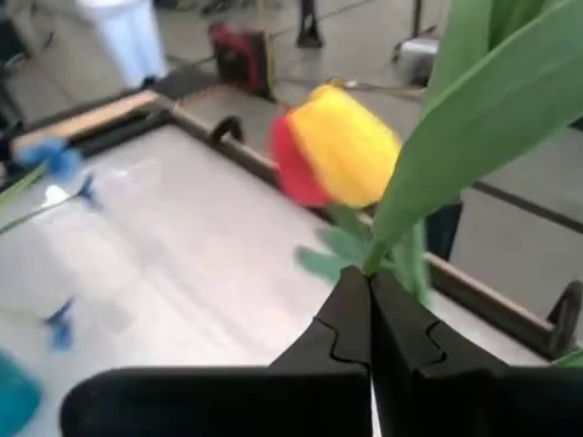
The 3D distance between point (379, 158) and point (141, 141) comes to 0.711 m.
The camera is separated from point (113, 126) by 0.794 m.
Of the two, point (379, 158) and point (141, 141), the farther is point (141, 141).
